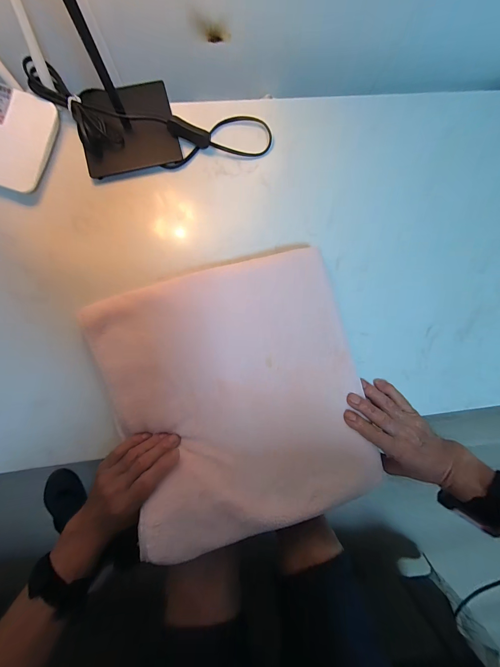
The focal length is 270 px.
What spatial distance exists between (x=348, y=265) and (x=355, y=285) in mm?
32

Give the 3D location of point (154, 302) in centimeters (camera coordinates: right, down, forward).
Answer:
(-12.0, -3.9, 33.3)

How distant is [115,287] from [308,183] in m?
0.319

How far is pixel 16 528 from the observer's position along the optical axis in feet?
3.443

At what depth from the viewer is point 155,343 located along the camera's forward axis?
336mm

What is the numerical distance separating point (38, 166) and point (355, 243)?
0.453m

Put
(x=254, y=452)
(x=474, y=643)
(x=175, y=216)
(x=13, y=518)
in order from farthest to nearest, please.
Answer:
(x=13, y=518)
(x=474, y=643)
(x=175, y=216)
(x=254, y=452)

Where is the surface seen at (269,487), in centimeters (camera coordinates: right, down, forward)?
(2.5, 19.9, 34.2)

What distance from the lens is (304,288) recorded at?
1.187 ft

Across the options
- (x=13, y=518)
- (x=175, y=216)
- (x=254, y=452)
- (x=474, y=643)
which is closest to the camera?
(x=254, y=452)

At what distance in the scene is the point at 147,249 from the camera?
0.382 metres

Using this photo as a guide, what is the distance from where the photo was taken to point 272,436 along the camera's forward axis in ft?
1.154

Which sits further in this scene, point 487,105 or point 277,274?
point 487,105

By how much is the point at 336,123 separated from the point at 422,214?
0.621 ft

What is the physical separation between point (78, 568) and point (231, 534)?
17.8 centimetres

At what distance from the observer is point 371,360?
401 millimetres

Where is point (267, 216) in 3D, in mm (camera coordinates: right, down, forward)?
(26, -176, 399)

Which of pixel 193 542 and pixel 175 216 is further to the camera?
pixel 175 216

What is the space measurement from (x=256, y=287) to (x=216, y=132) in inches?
9.33

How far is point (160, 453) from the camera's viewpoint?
32.5 centimetres

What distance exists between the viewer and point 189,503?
1.025ft

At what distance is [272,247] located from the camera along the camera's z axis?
401 millimetres

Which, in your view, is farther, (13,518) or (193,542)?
(13,518)
